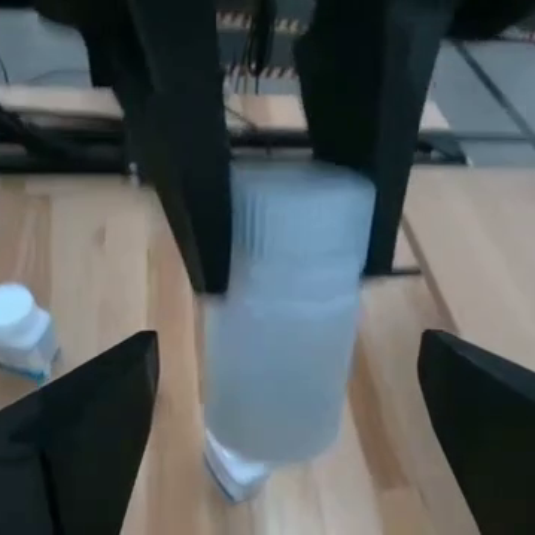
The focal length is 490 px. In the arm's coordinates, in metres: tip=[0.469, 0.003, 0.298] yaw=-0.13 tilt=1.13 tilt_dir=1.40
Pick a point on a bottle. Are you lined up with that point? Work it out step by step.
Bottle: pixel (283, 327)
Going straight down, the gripper lands at: (293, 352)
Error right in the picture: about -0.005 m
Error up in the picture: about -0.006 m (measured parallel to the ground, though from here the point appears above the landing spot)
Picture right, in the arm's axes = (cos(yaw), sin(yaw)) = (cos(-0.13), sin(-0.13)) = (0.992, -0.130)
Picture up, in the arm's axes = (-sin(yaw), cos(yaw)) = (0.130, 0.992)
Move = error right * picture right + error up * picture up = -0.005 * (0.992, -0.130) + (-0.006) * (0.130, 0.992) = (-0.006, -0.005) m
New position = tip + move = (0.469, 0.003) + (-0.006, -0.005) = (0.463, -0.002) m
Length of the move = sqrt((-0.006)^2 + (-0.005)^2) = 0.008 m
Lined up (within 0.02 m)? 0.008 < 0.02, so yes
